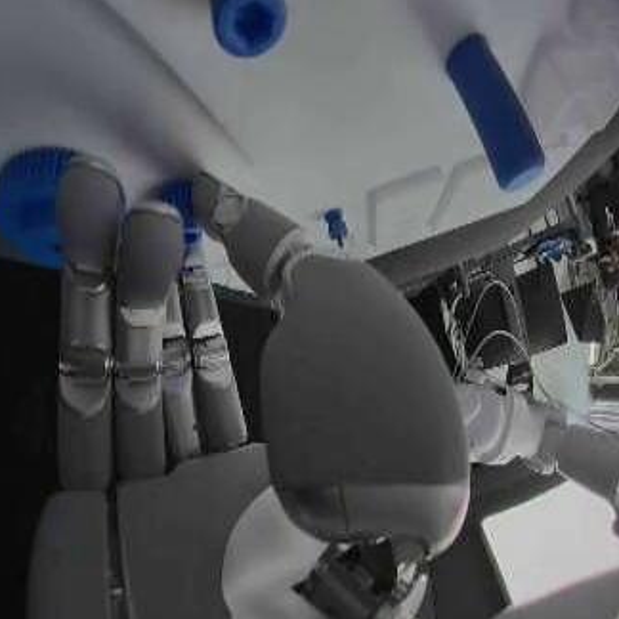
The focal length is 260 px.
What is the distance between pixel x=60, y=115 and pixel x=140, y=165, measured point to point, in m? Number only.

0.038

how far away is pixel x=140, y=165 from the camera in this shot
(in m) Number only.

0.083

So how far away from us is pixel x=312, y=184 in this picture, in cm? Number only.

14.0

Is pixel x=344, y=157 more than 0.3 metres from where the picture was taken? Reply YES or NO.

NO

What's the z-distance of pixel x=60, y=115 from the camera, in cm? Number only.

4.6

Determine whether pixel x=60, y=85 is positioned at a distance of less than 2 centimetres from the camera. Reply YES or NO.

NO

